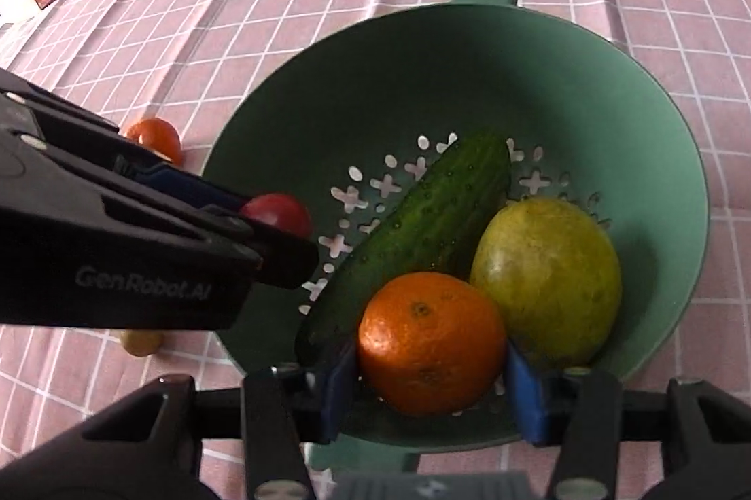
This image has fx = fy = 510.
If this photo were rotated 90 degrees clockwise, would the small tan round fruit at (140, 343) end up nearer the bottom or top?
top
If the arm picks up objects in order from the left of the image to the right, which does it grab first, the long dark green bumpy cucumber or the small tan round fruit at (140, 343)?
the small tan round fruit
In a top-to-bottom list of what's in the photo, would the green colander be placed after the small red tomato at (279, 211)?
no
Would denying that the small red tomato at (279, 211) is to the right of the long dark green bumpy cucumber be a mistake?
no
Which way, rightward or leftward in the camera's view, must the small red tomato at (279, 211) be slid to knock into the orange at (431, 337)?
rightward
